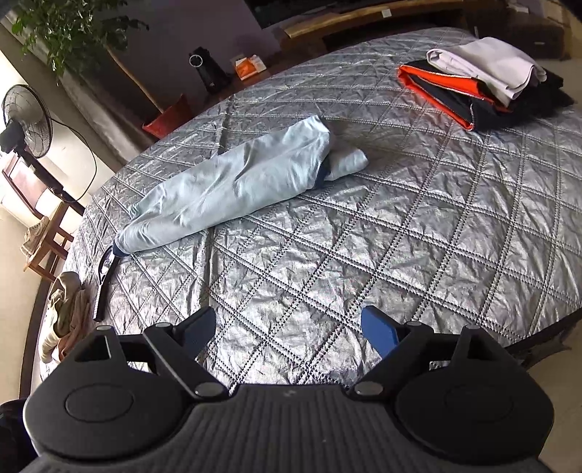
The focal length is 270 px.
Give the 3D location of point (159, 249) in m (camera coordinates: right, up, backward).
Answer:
(-0.202, -0.003, -0.390)

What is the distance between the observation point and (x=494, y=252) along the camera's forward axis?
0.606ft

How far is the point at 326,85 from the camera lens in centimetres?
44.9

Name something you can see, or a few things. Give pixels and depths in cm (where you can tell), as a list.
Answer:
- magnifying glass (104, 284)
- light blue garment (233, 182): 32.3 cm
- fan (26, 120)
- silver quilted bed (400, 237): 23.5 cm

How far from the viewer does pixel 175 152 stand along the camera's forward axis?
1.864 ft

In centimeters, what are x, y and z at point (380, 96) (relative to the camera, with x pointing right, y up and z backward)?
(14.3, 23.6, -36.0)

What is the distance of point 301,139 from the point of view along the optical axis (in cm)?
36.1

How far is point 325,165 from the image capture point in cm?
28.0

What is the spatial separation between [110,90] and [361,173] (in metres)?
1.428

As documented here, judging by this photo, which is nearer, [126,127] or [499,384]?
[499,384]

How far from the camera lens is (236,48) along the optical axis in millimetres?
1136

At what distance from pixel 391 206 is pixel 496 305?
5.50 inches

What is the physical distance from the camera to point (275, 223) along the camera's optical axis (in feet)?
1.017

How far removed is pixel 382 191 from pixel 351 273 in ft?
0.321

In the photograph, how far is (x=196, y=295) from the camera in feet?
0.991

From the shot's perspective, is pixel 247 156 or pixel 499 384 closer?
pixel 499 384

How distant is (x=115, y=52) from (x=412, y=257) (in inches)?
51.01

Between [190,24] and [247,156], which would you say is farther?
[190,24]
